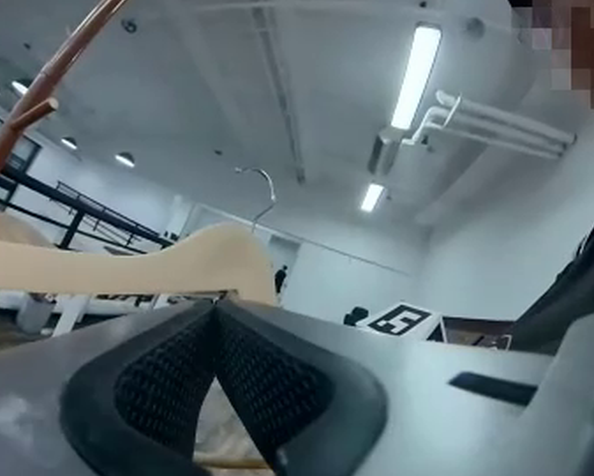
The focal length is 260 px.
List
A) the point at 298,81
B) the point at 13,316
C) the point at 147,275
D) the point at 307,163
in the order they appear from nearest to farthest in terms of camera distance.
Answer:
the point at 147,275
the point at 13,316
the point at 298,81
the point at 307,163

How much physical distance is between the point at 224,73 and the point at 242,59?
1.435ft

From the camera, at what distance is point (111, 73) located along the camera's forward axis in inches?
127.85

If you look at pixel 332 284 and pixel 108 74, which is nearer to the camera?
pixel 108 74

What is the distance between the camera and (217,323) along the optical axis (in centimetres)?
10.7

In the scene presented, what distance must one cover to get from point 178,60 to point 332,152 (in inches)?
112.77

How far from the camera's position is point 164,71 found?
10.308 ft

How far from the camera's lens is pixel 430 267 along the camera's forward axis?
17.345 feet

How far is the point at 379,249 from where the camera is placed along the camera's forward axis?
5.780 m

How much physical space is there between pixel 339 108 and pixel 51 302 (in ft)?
12.099

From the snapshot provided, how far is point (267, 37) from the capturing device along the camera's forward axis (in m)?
2.312

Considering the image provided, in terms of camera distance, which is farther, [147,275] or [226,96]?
[226,96]

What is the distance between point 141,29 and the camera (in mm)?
2326

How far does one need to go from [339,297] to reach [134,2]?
6.053m

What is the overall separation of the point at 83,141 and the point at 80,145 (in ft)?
0.450

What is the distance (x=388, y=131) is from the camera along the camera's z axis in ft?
9.001

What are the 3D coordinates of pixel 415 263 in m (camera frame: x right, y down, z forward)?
(2.395, 0.562, 5.685)

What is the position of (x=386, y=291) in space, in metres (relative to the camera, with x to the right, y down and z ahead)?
(1.803, 1.089, 5.665)

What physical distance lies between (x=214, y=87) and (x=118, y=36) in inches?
65.11

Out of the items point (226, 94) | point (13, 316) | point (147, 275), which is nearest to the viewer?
point (147, 275)

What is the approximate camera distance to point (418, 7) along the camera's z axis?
171.0cm

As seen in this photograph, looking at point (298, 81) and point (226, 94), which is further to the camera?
point (226, 94)

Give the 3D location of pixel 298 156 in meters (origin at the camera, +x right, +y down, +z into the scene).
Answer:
(0.075, -1.464, 4.771)
